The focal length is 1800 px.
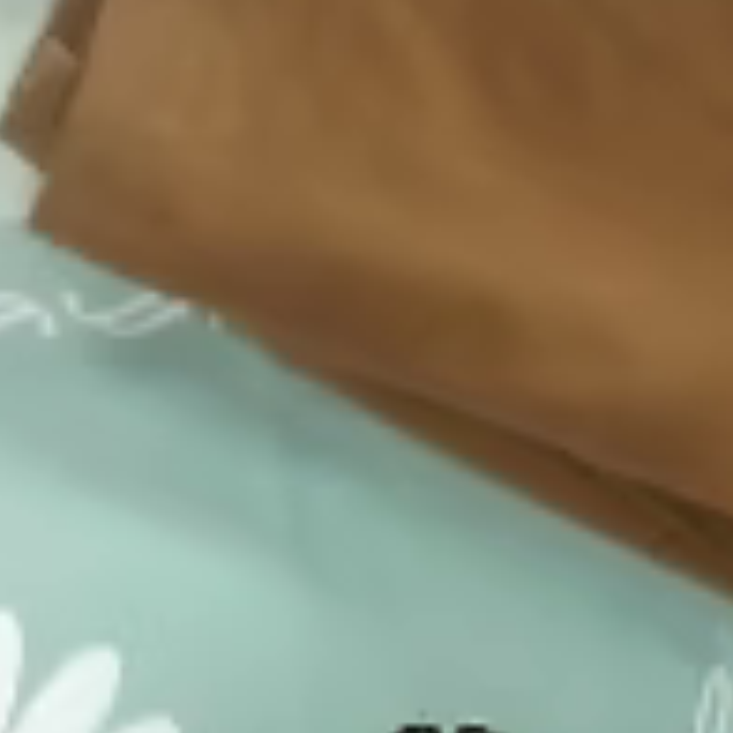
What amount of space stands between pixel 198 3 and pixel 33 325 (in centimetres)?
7.1

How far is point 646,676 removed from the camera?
0.405m

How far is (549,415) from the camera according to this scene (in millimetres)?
368

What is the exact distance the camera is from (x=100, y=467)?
366 mm

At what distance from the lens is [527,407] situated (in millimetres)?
367

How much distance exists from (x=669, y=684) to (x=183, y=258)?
150 mm

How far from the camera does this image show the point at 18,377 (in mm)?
363

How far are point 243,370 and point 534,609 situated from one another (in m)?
0.084

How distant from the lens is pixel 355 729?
1.236ft

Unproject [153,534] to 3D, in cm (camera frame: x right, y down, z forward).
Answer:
(-4.3, 3.4, 36.8)

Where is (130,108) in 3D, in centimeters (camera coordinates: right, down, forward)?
(-4.5, -4.9, 35.0)

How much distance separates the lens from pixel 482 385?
0.365m

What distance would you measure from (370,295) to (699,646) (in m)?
0.123

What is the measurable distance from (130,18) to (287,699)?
14.0 cm

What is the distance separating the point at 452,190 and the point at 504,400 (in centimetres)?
4.3

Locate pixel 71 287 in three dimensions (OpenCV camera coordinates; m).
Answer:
(-0.059, -0.016, 0.370)

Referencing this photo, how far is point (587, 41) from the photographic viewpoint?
383 mm

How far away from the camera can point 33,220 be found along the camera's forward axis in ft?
1.189
